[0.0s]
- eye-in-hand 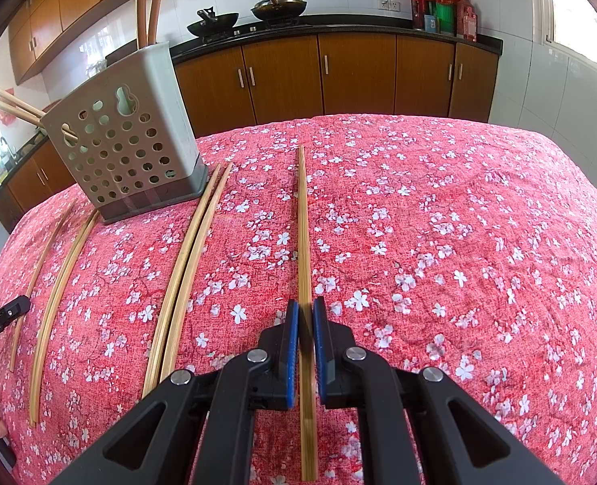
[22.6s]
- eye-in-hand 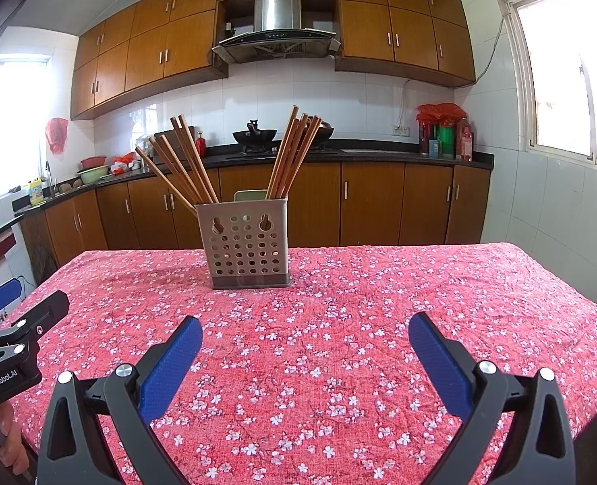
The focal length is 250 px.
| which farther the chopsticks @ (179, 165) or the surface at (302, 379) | The chopsticks @ (179, 165) |
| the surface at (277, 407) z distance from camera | 195 mm |
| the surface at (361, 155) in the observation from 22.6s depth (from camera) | 1425 mm |
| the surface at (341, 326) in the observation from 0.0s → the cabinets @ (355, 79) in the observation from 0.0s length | 1381 mm |
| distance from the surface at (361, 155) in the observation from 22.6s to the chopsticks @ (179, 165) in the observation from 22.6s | 1335 mm |
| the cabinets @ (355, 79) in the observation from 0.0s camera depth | 1099 mm |
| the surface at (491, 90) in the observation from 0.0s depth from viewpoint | 1025 mm |
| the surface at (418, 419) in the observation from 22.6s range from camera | 166 mm |
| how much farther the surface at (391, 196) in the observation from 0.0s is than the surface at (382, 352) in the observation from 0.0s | 77 mm |
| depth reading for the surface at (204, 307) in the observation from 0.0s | 138 mm |
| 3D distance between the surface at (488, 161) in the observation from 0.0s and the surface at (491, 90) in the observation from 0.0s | 1598 mm |
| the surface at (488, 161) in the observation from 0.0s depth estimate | 216 mm |
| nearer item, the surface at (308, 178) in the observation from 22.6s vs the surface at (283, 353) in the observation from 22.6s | The surface at (283, 353) in the observation from 22.6s |
